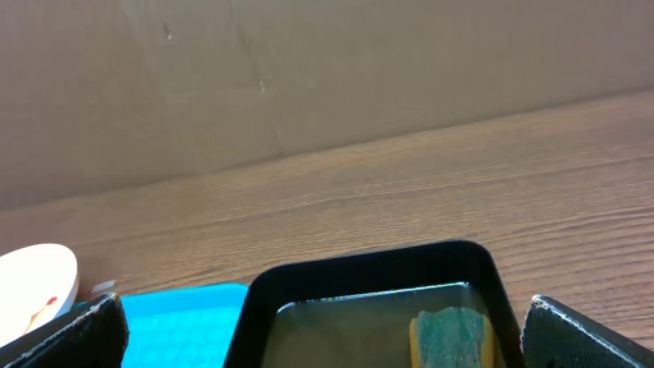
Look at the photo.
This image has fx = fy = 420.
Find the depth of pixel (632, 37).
The camera's distance to pixel (632, 37) comes out to 0.537 meters.
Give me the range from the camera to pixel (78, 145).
The picture puts pixel (78, 145) at a depth of 0.690 meters.
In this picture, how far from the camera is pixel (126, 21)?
The camera's distance to pixel (126, 21) comes out to 0.572 meters.
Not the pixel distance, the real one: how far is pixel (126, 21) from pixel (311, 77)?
In the real scene, pixel (126, 21) and pixel (311, 77) are separated by 0.275 meters, point to point.
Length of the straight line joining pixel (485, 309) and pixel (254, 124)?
A string stretched from pixel (485, 309) to pixel (254, 124) would measure 0.447 meters.
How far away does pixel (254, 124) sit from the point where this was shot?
The picture puts pixel (254, 124) at a depth of 0.643 meters.
